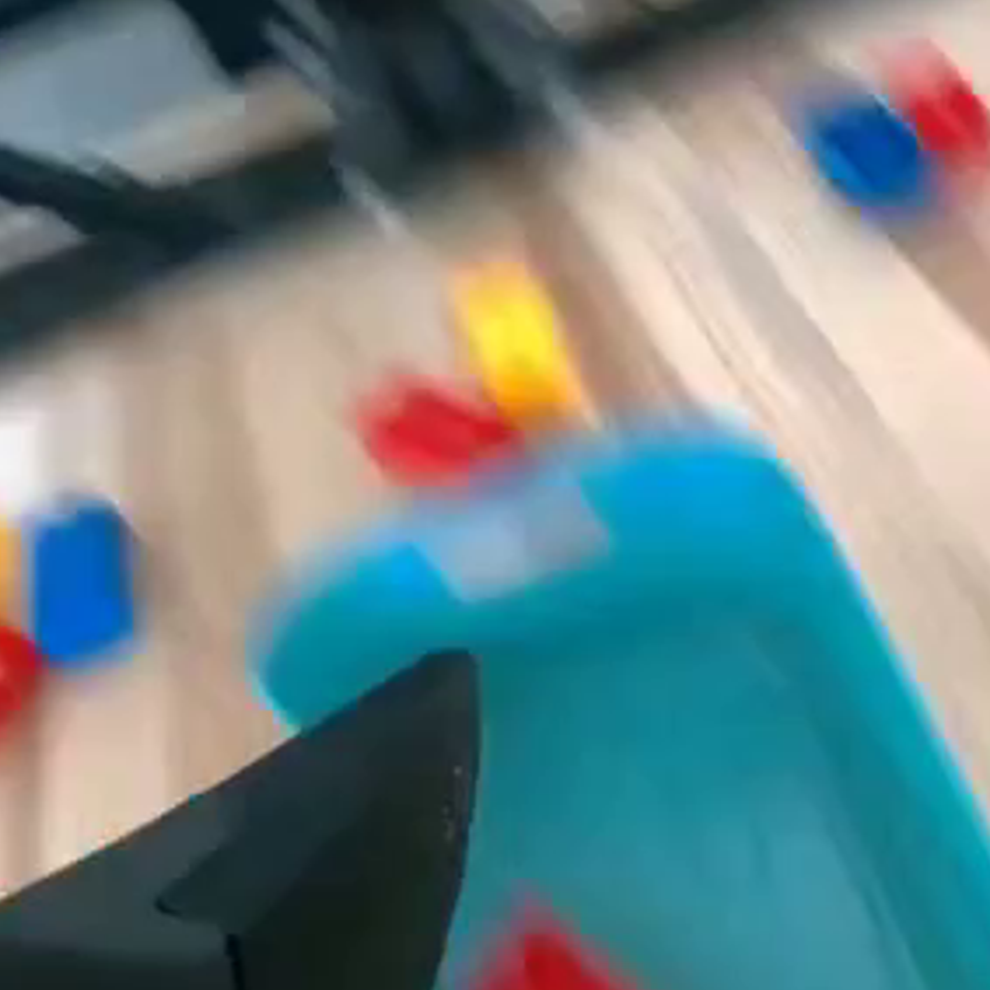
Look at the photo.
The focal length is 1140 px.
**For a person standing opposite the camera and facing it, which side of the red block at (432, 428) is the blue block at (82, 536) on from their point of view, left or right?**
Right.

**Which of the image's two halves, left or right, should you print if you want the part of the teal bin at (725, 809) in the print?**
Right.

**To widen the gap between the blue block at (82, 536) and the red block at (432, 428) by moving only the blue block at (82, 536), should it be shoved left or right in the image?**
Left.

